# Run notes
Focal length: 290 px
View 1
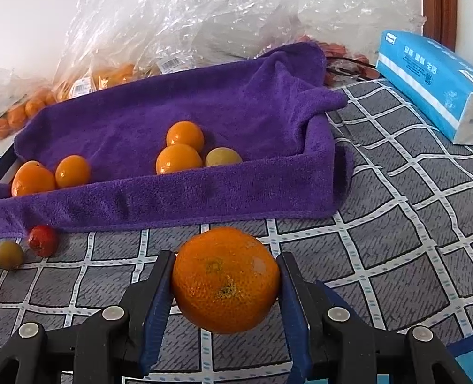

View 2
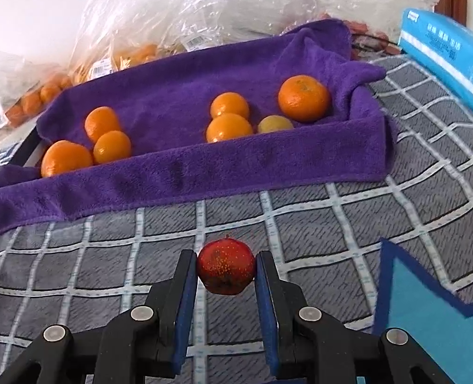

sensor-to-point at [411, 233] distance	5.5 inches.
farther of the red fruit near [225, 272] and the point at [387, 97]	The point at [387, 97].
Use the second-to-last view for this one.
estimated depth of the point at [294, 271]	3.9 inches.
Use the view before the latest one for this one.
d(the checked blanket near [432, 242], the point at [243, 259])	4.3 inches.
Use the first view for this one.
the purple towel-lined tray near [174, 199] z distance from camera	7.0 inches.
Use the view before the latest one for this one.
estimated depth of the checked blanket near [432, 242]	5.1 inches.
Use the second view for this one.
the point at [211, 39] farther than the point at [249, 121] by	4.3 inches.
